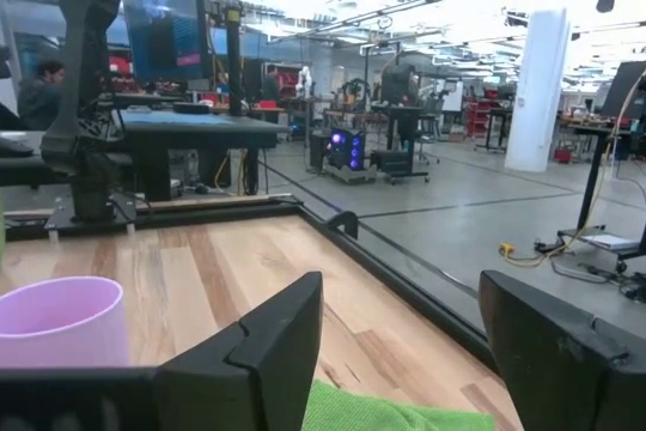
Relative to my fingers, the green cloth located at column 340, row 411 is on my left.
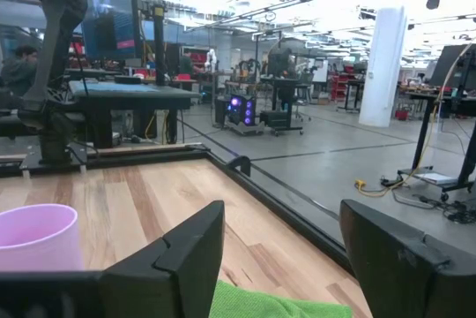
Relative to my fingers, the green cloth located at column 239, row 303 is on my left.
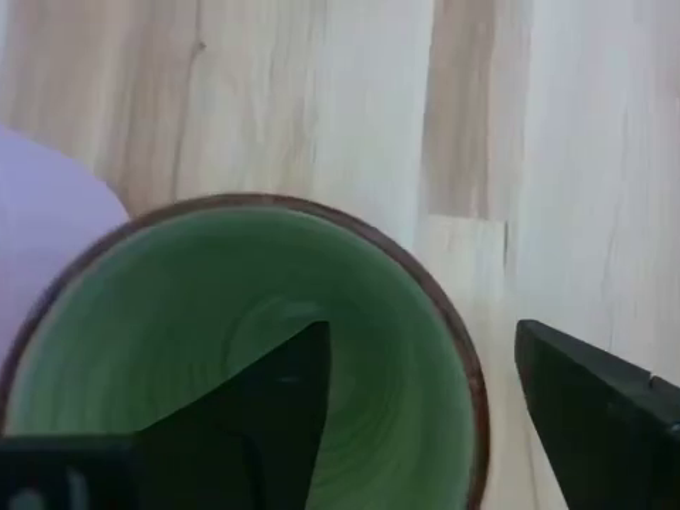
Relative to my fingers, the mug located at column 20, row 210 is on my left.
